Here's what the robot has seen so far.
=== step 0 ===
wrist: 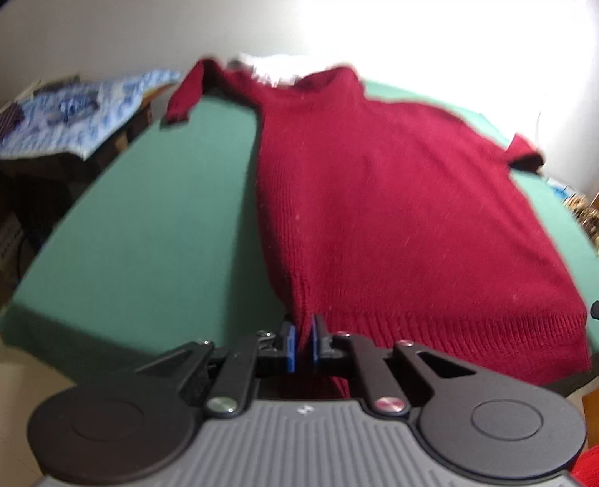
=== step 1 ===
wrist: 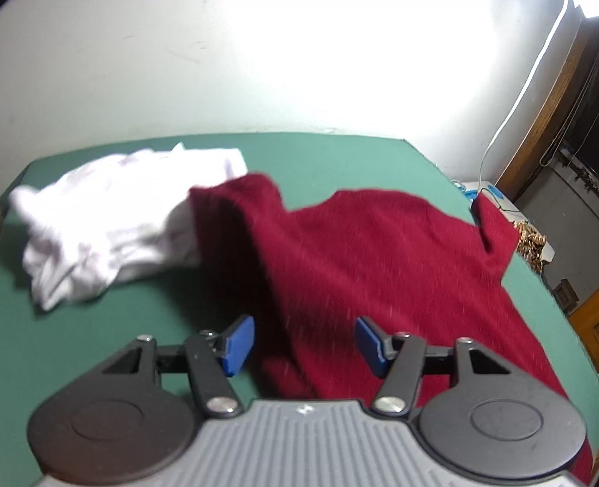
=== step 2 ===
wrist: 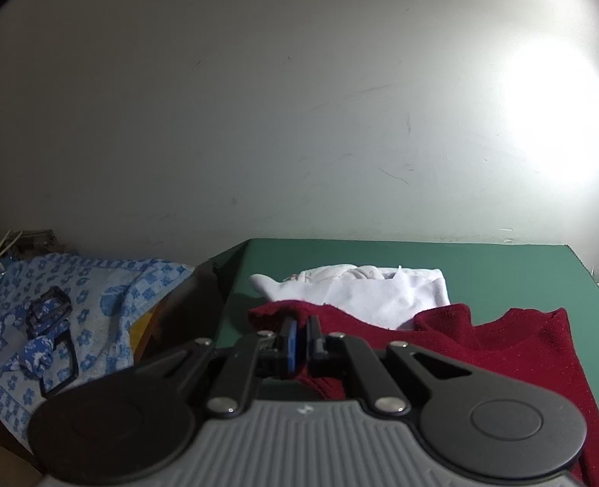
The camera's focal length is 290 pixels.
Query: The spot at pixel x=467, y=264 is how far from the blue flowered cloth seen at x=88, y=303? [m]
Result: 0.697 m
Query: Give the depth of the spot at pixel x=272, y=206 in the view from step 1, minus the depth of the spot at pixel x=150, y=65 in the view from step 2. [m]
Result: -0.100 m
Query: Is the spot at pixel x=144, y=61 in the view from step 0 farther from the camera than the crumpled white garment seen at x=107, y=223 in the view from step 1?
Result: yep
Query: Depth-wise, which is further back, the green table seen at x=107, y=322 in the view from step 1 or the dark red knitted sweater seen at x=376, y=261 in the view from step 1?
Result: the dark red knitted sweater
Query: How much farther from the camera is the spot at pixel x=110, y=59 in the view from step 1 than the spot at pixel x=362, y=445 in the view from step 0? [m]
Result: 0.216 m
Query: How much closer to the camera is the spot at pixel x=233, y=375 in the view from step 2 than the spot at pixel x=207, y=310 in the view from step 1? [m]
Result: 0.146 m
